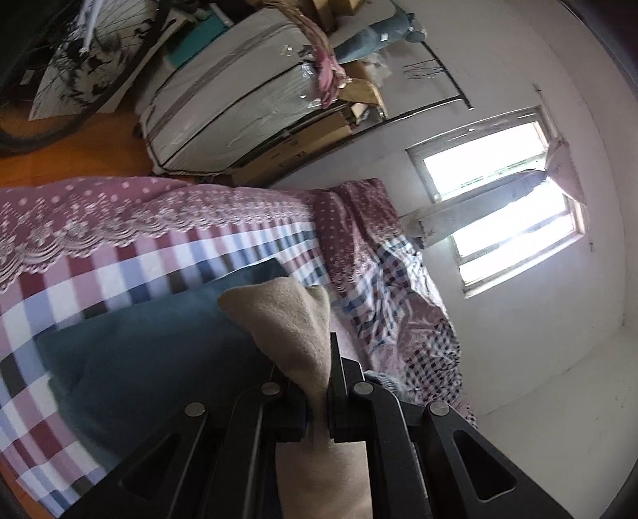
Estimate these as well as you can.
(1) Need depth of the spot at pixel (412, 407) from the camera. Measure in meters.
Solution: 0.071
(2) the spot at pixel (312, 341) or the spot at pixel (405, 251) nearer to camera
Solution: spot at pixel (312, 341)
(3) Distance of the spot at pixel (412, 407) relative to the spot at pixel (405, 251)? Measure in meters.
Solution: 1.026
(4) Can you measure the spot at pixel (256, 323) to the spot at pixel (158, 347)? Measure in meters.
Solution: 0.101
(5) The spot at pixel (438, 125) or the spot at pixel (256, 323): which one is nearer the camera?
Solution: spot at pixel (256, 323)
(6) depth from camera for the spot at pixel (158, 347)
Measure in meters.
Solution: 0.139
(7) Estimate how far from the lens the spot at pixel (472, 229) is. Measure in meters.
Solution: 1.279
